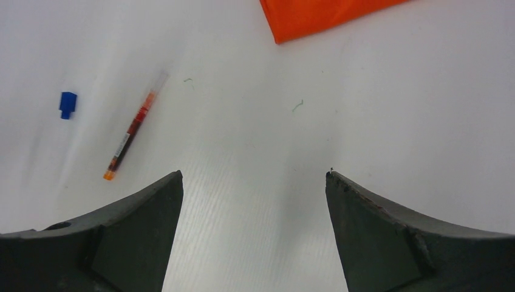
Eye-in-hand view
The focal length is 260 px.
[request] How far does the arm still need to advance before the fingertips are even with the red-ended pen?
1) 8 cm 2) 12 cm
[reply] 2) 12 cm
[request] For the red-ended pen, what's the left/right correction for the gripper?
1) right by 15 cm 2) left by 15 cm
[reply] 2) left by 15 cm
